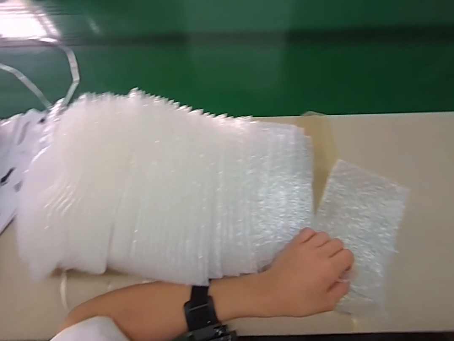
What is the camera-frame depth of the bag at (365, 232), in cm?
37.2
